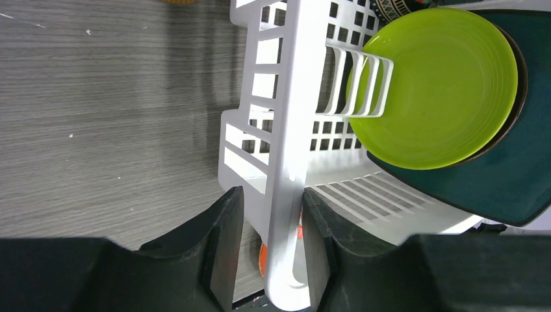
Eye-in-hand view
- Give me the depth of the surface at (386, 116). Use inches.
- 12.0 inches
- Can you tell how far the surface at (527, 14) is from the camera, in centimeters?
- 23.6 centimeters
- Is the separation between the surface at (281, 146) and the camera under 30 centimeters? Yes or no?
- Yes
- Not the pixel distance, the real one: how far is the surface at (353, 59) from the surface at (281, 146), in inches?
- 7.0 inches
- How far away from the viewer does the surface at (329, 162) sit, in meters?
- 0.327 meters
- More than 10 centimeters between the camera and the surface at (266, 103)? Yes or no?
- Yes
